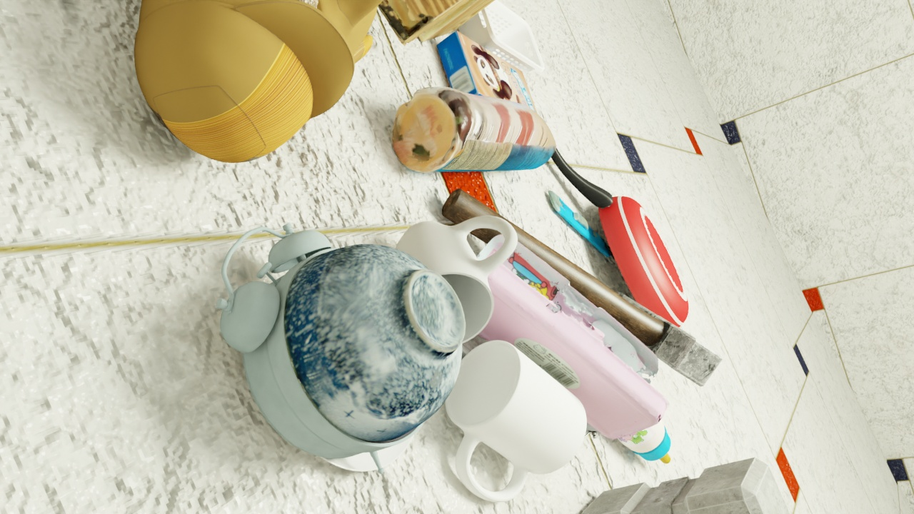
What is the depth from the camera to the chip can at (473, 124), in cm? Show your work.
Edges: (391, 135), (551, 132)
Physical size parallel to the image plane ≈ 16.5 cm
Size in the image = √((551 - 391)² + (135 - 132)²) = 160 px
Focal length ≈ 660 px
Distance = focal length · physical size / size in the image = 660 · 16.5 / 160 = 68.1 cm
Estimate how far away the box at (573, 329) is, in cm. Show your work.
Edges: (488, 279), (660, 421)
Physical size parallel to the image plane ≈ 19.8 cm
Size in the image = √((660 - 488)² + (421 - 279)²) = 223 px
Distance = focal length · physical size / size in the image = 660 · 19.8 / 223 = 58.6 cm
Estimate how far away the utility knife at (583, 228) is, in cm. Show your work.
Edges: (546, 193), (612, 256)
Physical size parallel to the image plane ≈ 12.2 cm
Size in the image = √((612 - 546)² + (256 - 193)²) = 91 px
Distance = focal length · physical size / size in the image = 660 · 12.2 / 91 = 88.5 cm
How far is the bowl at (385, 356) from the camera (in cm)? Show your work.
Edges: (374, 244), (374, 442)
Physical size parallel to the image plane ≈ 11.1 cm
Size in the image = 442 - 244 = 198 px
Distance = focal length · physical size / size in the image = 660 · 11.1 / 198 = 37.0 cm
